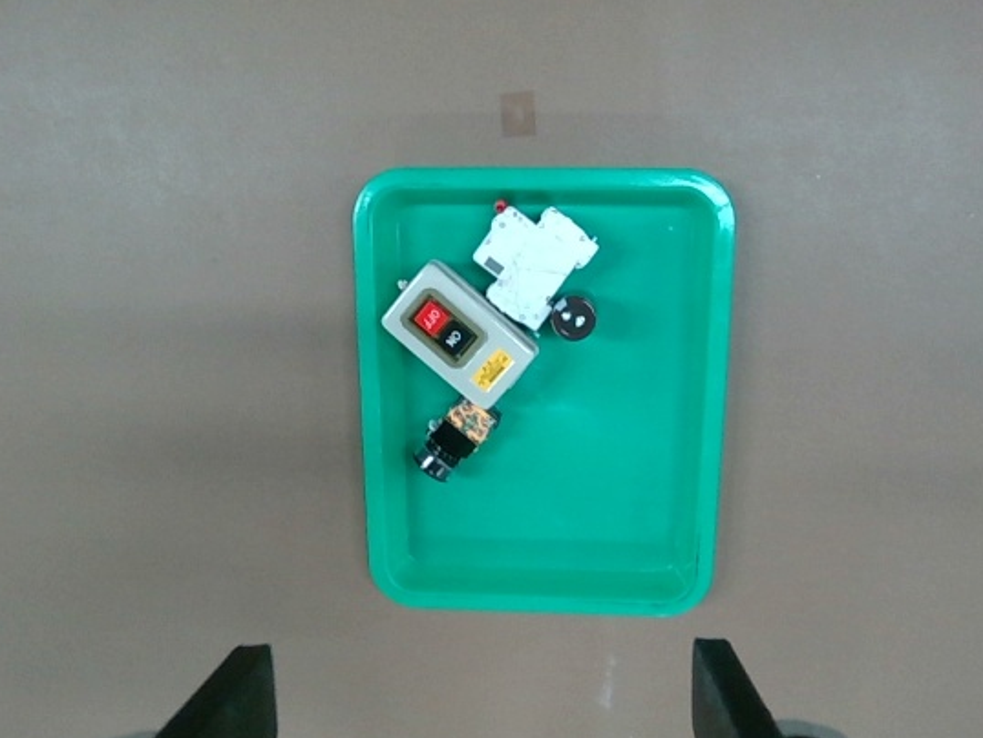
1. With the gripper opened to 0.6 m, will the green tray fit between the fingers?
yes
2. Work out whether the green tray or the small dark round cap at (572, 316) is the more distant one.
the green tray
